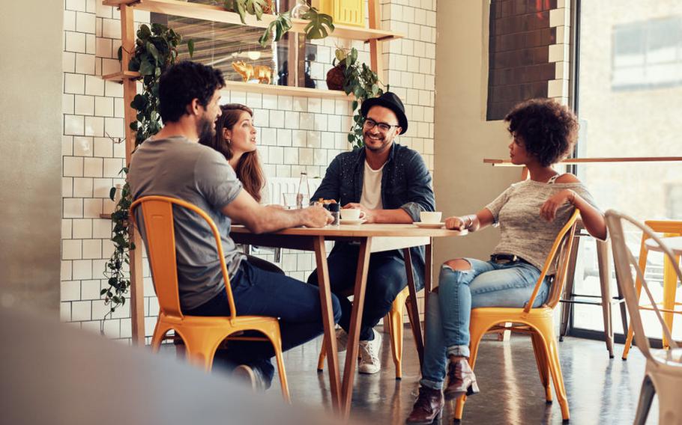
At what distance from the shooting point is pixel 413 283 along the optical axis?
147 inches

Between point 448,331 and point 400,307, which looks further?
point 400,307

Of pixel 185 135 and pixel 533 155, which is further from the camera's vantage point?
pixel 533 155

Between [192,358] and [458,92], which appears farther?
[458,92]

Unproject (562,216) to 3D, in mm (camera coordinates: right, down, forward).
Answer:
(870, 16, 3189)

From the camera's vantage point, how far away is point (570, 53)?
17.3 feet

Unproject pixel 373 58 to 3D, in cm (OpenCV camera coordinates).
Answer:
(21, -99, 523)

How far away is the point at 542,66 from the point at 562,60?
0.50 ft

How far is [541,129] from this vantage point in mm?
3307

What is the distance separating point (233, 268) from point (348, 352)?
1.99 ft

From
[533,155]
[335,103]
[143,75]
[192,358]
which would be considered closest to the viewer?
[192,358]

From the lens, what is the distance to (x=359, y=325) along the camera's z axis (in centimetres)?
302

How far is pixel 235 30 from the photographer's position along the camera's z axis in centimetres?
504

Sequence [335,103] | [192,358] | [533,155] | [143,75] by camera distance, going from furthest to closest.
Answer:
1. [335,103]
2. [143,75]
3. [533,155]
4. [192,358]

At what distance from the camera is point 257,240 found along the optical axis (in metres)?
3.17

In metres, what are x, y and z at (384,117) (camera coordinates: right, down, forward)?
(0.20, -0.45, 3.86)

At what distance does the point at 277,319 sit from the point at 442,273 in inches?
28.3

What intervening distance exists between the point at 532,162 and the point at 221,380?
3.25 meters

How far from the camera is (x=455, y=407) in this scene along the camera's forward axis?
3.35 metres

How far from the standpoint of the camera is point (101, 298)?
4555 mm

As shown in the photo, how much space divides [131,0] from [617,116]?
2995 mm

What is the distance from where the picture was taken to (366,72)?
5.09 metres

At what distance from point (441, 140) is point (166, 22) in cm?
217
